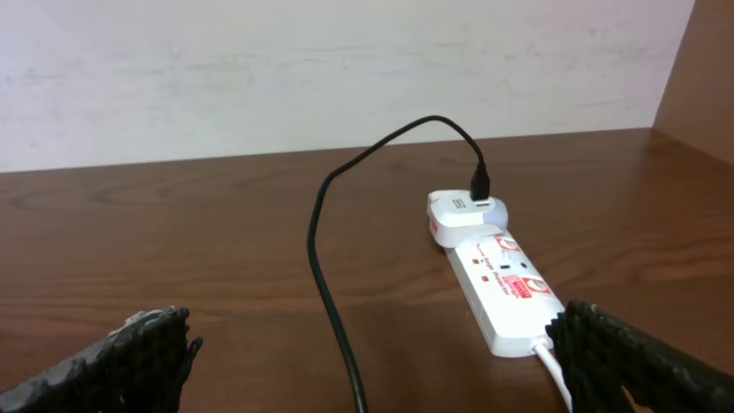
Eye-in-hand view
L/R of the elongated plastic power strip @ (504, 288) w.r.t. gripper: right
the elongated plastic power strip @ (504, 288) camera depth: 29.7 cm
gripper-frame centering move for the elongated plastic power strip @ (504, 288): right 11.1 cm, down 11.3 cm
